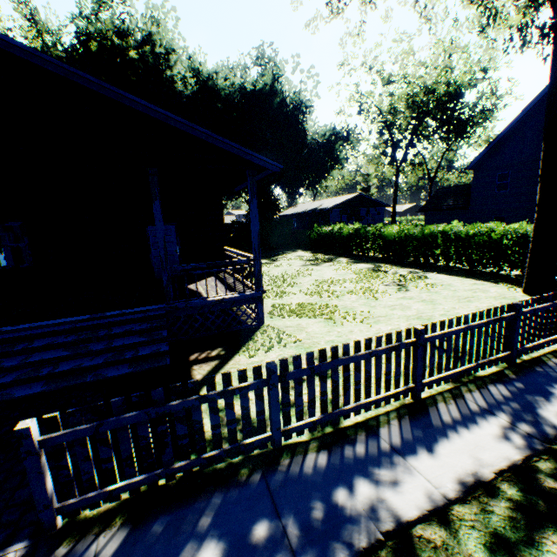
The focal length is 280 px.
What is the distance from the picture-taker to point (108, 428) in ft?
9.62

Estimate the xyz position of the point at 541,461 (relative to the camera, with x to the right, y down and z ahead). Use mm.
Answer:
(3115, 2167, 3295)

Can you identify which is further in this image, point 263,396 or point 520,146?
point 520,146

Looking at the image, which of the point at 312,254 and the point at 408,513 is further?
the point at 312,254

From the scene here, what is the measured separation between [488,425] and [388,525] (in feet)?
7.39

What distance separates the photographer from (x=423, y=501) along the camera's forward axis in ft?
9.57

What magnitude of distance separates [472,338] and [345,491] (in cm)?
360

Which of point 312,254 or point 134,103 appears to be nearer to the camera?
point 134,103

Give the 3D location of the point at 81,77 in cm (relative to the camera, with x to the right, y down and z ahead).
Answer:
(-391, -398, 552)

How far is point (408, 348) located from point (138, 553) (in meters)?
4.13

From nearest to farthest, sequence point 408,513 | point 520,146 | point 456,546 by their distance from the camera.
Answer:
point 456,546 → point 408,513 → point 520,146

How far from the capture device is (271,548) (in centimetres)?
257

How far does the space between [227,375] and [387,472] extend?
7.23 ft

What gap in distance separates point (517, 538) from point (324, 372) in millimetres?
2317

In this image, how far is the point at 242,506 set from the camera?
2973 millimetres

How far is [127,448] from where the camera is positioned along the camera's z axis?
3.08 metres

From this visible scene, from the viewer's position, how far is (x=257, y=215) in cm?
783

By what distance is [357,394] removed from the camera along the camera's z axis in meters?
4.21

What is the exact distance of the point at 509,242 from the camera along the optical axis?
12.5 metres

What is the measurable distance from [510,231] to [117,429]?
15.7 metres

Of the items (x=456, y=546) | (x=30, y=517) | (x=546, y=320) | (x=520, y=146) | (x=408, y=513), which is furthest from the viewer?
(x=520, y=146)

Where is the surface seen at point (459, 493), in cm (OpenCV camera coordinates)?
(193, 230, 298)

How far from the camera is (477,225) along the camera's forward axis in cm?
1373
